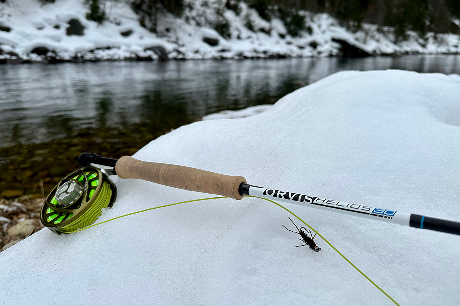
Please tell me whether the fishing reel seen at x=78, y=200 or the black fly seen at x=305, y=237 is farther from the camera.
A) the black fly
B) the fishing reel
B

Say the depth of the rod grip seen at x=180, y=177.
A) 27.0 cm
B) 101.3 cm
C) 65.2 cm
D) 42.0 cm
D

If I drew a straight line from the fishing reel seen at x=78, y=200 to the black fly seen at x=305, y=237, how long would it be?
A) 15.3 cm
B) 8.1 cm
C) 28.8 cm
C

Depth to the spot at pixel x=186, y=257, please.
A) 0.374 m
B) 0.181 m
A

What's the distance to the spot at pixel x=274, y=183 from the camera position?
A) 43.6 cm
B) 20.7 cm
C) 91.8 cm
A

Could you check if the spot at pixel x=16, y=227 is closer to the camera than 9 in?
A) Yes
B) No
B

